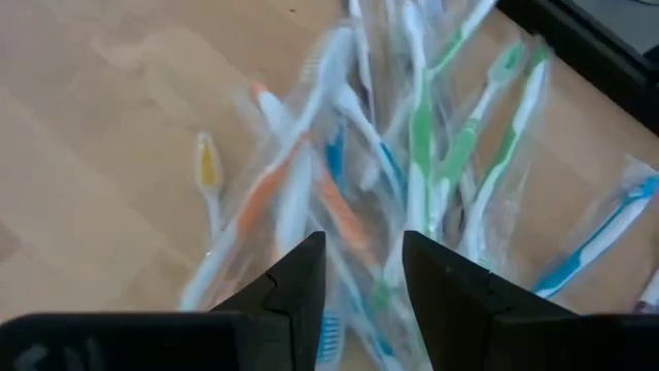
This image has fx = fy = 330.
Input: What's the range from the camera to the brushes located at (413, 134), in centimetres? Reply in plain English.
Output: The estimated depth of the brushes located at (413, 134) from the camera is 17.7 cm.
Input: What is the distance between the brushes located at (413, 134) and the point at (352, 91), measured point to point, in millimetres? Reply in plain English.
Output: The direct distance between the brushes located at (413, 134) and the point at (352, 91) works out to 42 mm.
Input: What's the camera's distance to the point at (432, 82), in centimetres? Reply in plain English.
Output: The range from the camera to the point at (432, 82) is 19.0 cm.
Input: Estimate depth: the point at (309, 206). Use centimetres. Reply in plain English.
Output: In camera coordinates, the point at (309, 206) has a depth of 17.0 cm.
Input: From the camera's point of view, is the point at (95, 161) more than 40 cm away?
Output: No.
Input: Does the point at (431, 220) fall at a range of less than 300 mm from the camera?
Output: Yes.
